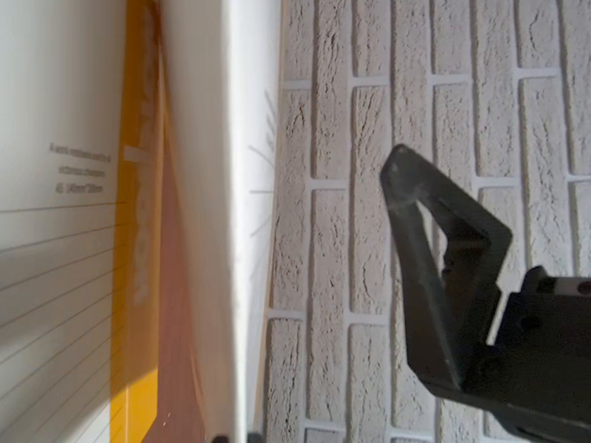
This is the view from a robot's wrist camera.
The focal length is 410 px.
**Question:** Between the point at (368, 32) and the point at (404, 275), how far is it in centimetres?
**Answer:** 44.0 centimetres

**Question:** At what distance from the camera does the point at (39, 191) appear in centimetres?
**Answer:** 9.9 centimetres

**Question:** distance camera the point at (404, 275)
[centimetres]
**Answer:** 15.1 centimetres

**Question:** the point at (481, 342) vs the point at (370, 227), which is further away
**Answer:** the point at (370, 227)

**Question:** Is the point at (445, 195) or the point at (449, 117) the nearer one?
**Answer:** the point at (445, 195)

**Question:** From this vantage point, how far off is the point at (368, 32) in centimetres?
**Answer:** 51.9 centimetres

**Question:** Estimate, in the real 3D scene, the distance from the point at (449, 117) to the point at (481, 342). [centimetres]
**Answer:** 38.8 centimetres

